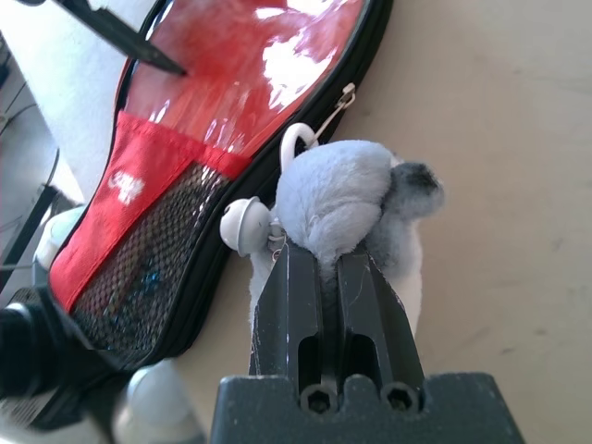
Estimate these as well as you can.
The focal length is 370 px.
Query: Is it the case that the fluffy grey-white pouch at pixel (342, 193) lies farther from the camera than the surface at (510, 135)? True or false?
Result: false
Query: What is the distance between the camera and the surface at (28, 319)? Reply in plain English.
Result: The camera sees the surface at (28, 319) at a depth of 29.5 centimeters.
Query: distance camera the surface at (74, 85)
Reply in plain English.
Result: The distance between the lens and the surface at (74, 85) is 29.5 centimeters.
Query: Compute the depth of the surface at (34, 306) in camera coordinates. Reply in plain English.
Result: In camera coordinates, the surface at (34, 306) has a depth of 31.0 centimeters.
